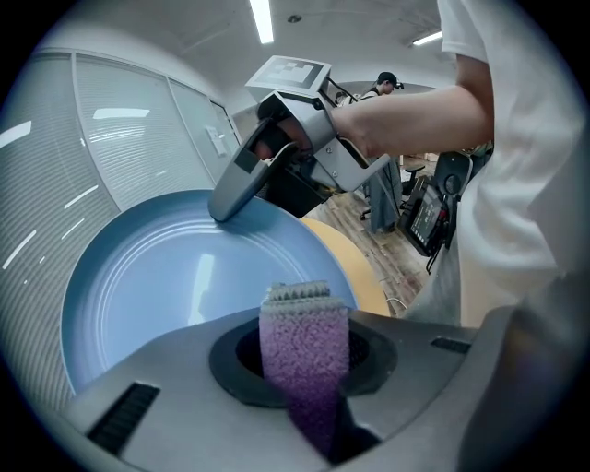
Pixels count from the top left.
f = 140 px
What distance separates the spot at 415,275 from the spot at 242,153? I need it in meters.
1.290
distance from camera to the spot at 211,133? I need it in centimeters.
156.1
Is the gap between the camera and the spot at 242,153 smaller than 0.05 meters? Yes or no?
No
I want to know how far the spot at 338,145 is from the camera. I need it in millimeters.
107
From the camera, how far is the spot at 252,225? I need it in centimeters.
13.6
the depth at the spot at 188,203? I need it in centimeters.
12.1
